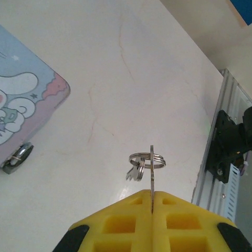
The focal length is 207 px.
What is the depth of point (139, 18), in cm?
48.9
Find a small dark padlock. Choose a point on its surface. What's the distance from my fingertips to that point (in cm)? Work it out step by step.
Where the fingertips would meet: at (153, 202), depth ≈ 9.4 cm
Small dark padlock: at (18, 156), depth ≈ 19.6 cm
Forward = object depth - fingertip depth = 19.6 - 9.4 = 10.2 cm
Right of the fingertips ≈ -12.8 cm
Down from the fingertips ≈ -0.5 cm
Straight-line distance = √(forward² + right² + down²) = √(10.2² + (-12.8)² + (-0.5)²) = 16.4 cm
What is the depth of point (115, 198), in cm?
29.3
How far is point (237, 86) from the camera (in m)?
0.71
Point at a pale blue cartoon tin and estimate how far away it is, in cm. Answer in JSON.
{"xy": [13, 100], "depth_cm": 18.4}
